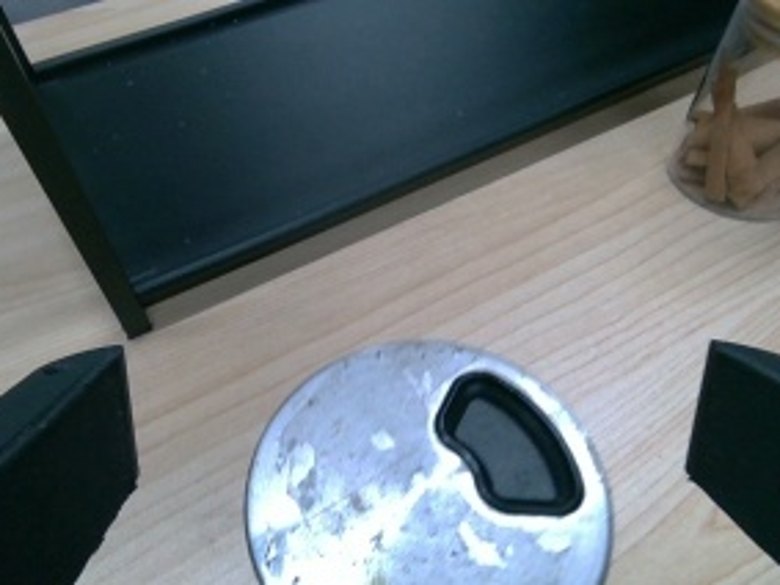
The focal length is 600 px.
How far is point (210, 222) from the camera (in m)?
0.25
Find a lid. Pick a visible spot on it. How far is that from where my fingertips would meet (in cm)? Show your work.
Where the fingertips would meet: pixel (398, 371), depth ≈ 11.4 cm
Lid: pixel (428, 498), depth ≈ 8.2 cm
Forward = object depth - fingertip depth = 8.2 - 11.4 = -3.2 cm
Right of the fingertips ≈ 0.2 cm
Down from the fingertips ≈ 1.5 cm
Total distance = √(forward² + right² + down²) = √((-3.2)² + 0.2² + 1.5²) = 3.5 cm
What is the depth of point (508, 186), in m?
0.26
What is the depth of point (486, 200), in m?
0.25
